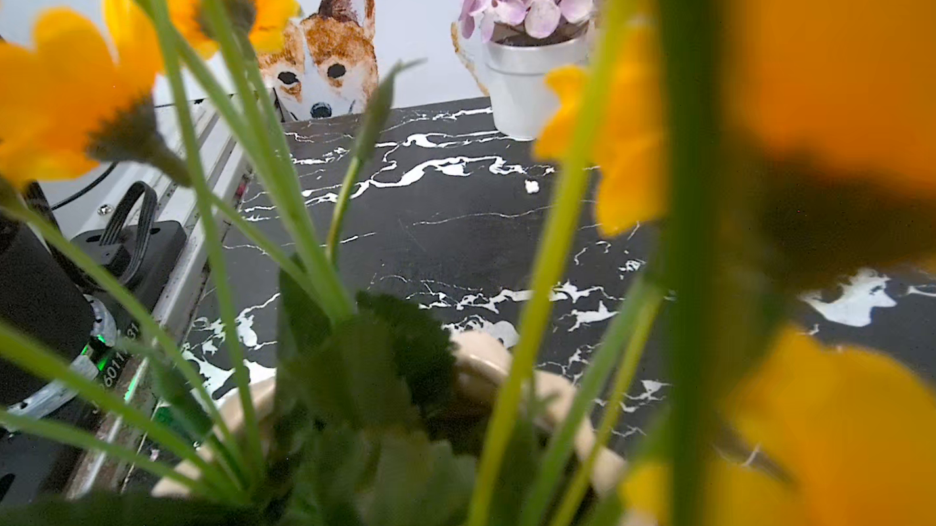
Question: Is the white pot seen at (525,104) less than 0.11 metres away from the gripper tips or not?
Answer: no

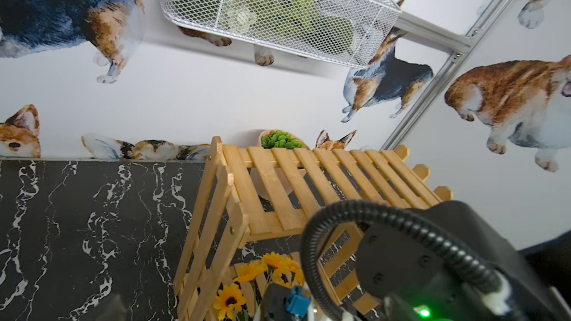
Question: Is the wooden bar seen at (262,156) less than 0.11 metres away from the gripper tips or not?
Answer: no

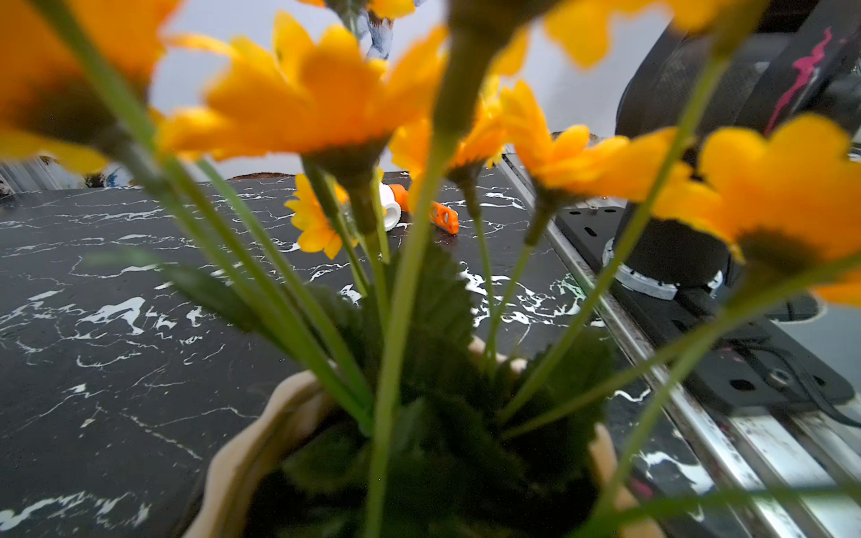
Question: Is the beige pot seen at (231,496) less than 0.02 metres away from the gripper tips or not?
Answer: no

